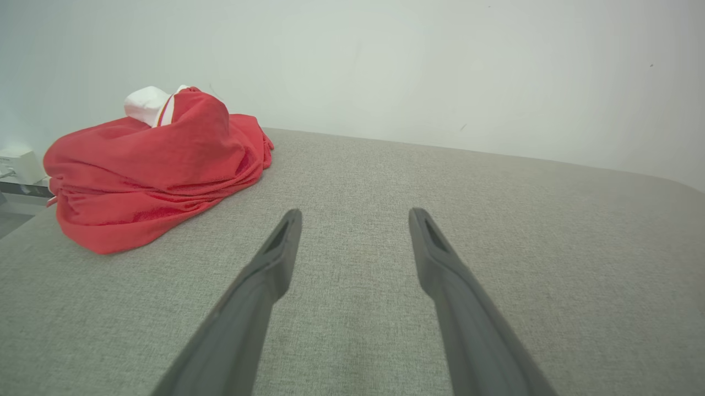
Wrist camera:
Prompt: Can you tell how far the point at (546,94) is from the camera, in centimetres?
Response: 59.3 centimetres.

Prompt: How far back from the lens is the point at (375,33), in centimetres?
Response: 54.9 centimetres.

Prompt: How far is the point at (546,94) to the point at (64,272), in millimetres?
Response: 841 millimetres.

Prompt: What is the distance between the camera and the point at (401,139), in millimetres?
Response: 663 millimetres.

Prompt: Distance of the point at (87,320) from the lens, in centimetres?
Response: 17.6 centimetres.

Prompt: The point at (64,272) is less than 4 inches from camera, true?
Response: No.

